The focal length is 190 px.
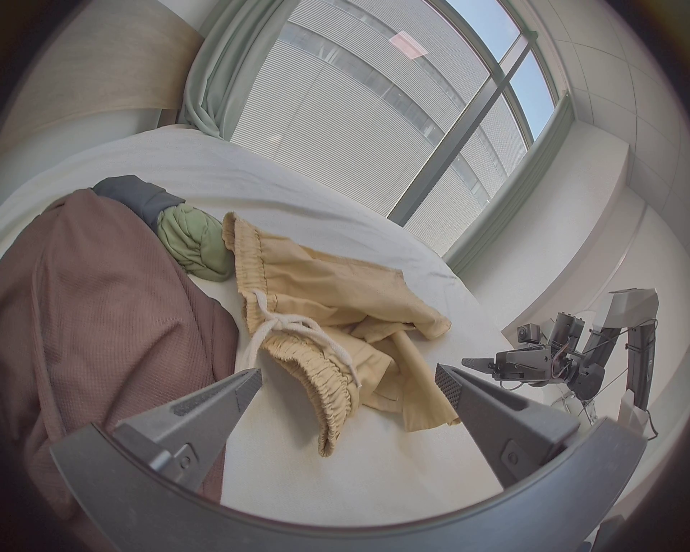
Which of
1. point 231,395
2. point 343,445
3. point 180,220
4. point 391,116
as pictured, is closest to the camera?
point 231,395

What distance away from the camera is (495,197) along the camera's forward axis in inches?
54.59

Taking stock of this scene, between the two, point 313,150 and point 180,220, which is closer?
point 180,220

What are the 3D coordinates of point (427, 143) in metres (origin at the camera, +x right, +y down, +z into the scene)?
(0.623, -0.998, 1.147)

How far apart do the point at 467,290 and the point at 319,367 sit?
4.123 ft

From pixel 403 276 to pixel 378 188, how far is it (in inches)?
39.80

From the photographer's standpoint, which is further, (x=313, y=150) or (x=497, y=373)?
(x=313, y=150)

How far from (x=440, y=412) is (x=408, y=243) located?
95.4 cm

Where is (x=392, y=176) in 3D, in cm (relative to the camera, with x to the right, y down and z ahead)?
(35.6, -74.3, 127.3)

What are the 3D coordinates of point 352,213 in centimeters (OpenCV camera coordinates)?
(3.4, -29.5, 84.8)

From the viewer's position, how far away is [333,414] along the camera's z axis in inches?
4.68

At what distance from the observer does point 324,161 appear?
1.080m

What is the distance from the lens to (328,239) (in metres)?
0.468

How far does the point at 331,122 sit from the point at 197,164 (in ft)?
2.891

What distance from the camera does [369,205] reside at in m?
1.381

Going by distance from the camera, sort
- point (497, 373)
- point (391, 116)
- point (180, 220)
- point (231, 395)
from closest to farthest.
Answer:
1. point (231, 395)
2. point (180, 220)
3. point (497, 373)
4. point (391, 116)

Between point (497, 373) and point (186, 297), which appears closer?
point (186, 297)

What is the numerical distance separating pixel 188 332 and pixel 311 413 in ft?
0.458

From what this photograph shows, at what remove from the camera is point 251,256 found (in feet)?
0.622

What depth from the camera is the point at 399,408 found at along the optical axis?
0.691ft

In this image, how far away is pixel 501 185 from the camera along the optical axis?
4.625 feet

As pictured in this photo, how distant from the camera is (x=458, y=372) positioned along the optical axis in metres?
0.076

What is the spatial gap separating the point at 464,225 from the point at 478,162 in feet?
2.023
